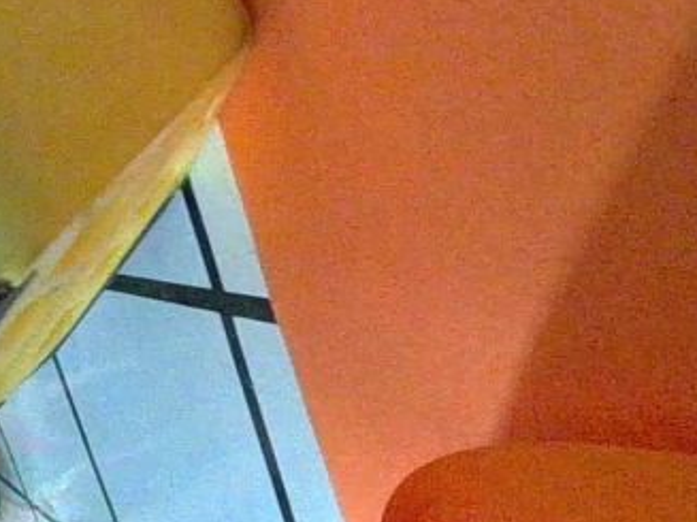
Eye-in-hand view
- Tell me if the paper at pixel <533, 75> is beyond 20 centimeters from the camera.
- No.
- Tell me if the spot at <182, 408> is beyond 40 centimeters from the camera.
- No.
- Tell me if the spot at <192, 399> is beyond 30 centimeters from the camera.
- No.
- Tell me if the spot at <510, 254> is beyond 4 centimeters from the camera.
- Yes.
- Tell me if the spot at <99, 457> is beyond 41 centimeters from the camera.
- No.
